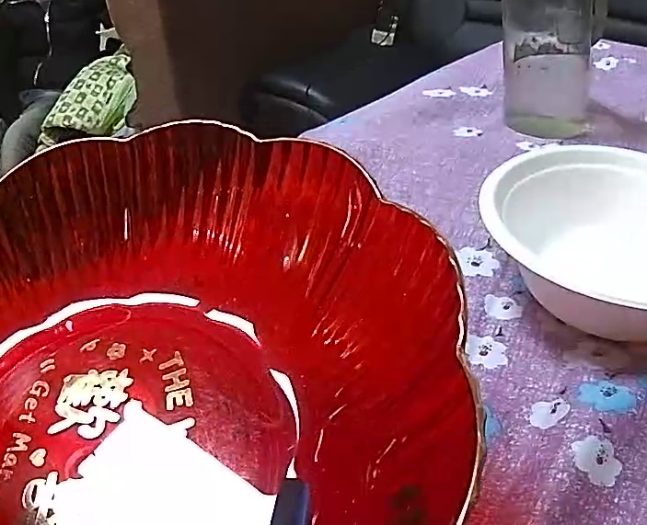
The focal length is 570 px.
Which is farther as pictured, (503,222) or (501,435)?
(503,222)

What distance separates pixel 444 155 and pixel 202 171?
22.9cm

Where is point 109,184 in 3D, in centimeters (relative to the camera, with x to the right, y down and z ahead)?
(-7.5, -2.9, 18.8)

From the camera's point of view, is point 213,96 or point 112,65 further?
point 112,65

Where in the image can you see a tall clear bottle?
[548,2]

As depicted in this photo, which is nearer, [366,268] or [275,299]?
[366,268]

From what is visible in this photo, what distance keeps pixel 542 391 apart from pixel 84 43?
7.329 feet

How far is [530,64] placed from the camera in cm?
36.9

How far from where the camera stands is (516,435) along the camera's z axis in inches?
7.45

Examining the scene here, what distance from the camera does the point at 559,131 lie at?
38.7cm

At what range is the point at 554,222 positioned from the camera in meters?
0.268

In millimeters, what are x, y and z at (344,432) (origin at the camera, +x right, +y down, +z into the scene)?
(5, 43, 140)

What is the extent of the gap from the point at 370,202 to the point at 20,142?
6.509 ft

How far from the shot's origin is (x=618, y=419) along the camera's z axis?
0.184 m

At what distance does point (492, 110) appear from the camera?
1.432 feet

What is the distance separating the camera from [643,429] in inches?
7.06

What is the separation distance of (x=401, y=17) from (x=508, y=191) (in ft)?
4.768

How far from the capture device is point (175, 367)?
0.169 meters
